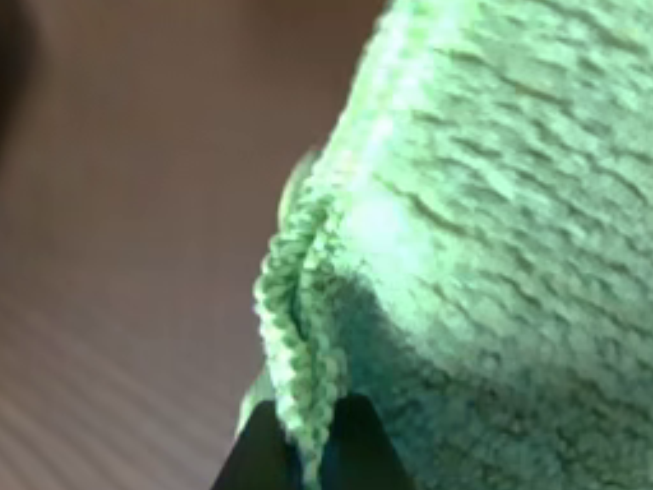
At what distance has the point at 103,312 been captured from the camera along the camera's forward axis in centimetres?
24.2

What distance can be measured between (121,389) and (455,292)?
0.161 metres

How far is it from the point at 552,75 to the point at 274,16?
0.135 m

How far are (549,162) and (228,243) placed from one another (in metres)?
0.135

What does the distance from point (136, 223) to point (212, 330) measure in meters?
0.041

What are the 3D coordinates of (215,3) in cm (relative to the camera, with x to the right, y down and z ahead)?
(-3.2, -7.0, 23.3)

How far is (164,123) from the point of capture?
9.35 inches

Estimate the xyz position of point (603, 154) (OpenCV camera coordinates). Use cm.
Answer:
(3.3, -1.1, 10.0)

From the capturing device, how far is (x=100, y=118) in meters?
0.249

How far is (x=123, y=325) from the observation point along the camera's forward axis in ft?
0.780

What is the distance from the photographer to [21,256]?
0.851ft

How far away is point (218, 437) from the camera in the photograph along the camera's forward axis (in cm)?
22.0

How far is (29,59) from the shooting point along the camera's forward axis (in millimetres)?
266

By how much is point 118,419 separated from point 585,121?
0.174 meters

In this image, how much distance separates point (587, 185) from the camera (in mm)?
100

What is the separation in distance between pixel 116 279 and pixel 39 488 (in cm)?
6.5

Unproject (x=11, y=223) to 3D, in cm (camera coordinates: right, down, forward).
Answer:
(-10.1, -0.7, 26.2)

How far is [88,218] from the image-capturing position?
24.8 centimetres
